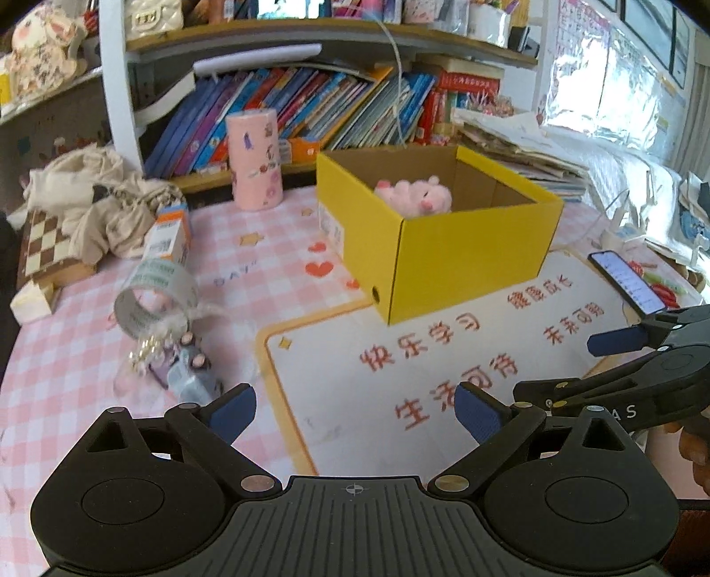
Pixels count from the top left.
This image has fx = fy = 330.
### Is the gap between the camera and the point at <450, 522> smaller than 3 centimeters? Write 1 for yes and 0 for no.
0

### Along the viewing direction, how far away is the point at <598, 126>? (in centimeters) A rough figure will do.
122 centimeters

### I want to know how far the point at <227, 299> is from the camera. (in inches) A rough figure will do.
14 inches

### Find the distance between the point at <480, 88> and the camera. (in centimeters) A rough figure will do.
69 centimeters

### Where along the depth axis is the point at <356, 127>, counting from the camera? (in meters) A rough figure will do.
0.65 meters

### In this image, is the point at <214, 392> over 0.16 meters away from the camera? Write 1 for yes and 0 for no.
1

